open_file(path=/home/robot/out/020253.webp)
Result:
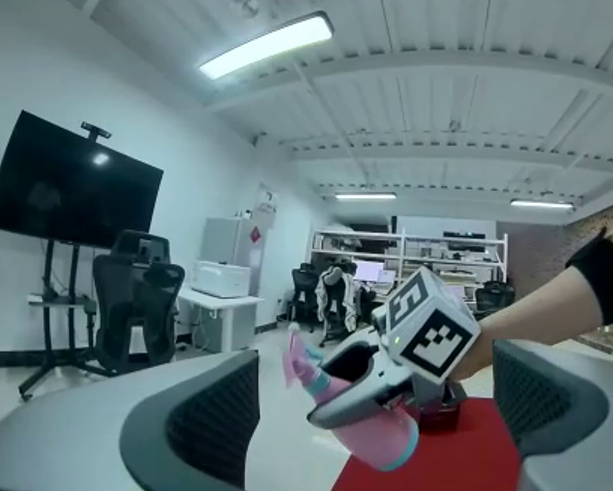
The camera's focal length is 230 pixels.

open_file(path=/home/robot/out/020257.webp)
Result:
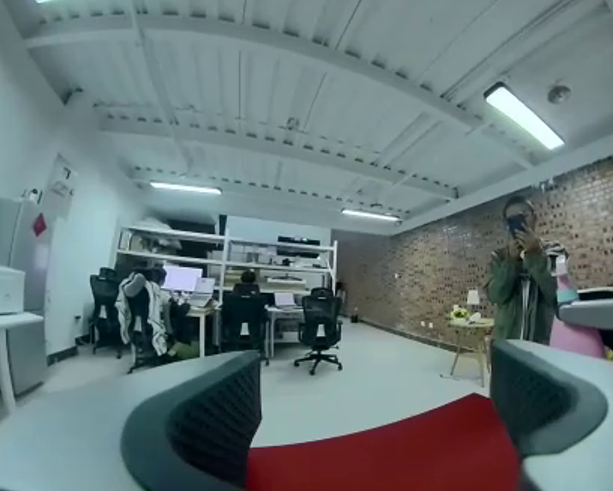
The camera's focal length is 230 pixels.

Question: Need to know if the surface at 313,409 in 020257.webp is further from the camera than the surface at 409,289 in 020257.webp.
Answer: No

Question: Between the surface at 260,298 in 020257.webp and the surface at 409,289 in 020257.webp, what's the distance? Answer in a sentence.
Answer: My estimate is 2.67m.

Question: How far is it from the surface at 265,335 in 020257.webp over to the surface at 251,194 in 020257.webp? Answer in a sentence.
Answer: It comes to 2.21m.

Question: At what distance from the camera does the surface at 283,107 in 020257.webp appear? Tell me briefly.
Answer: Looks like 2.06m.

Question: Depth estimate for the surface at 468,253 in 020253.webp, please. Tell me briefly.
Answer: 3.27m, roughly.

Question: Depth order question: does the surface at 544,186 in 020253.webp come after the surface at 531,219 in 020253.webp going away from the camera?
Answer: No

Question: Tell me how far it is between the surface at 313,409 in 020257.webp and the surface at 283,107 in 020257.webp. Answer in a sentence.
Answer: The distance is about 2.78m.

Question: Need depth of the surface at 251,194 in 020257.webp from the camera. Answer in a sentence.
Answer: The surface at 251,194 in 020257.webp sits about 3.82m away.

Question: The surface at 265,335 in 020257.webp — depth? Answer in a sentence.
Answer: It's about 3.00m away.

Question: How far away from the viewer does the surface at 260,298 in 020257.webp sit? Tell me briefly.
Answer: 2.71m from the camera.

